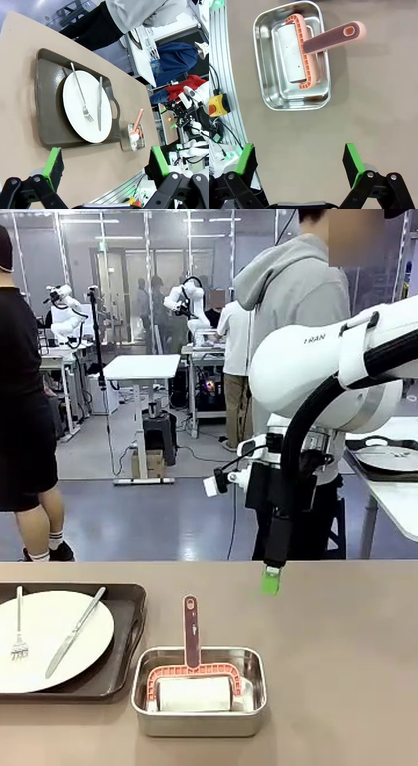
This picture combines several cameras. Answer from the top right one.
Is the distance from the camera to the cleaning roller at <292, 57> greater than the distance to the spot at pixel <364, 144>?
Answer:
no
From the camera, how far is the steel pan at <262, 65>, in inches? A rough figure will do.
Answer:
Its depth is about 11 in.
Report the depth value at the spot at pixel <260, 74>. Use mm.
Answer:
Close to 272 mm.
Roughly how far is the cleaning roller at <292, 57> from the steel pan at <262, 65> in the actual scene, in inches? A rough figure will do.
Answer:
Somewhere around 2 in.
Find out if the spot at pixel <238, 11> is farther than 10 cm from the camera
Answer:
yes
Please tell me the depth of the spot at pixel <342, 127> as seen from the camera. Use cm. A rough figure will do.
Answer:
It's roughly 32 cm from the lens.
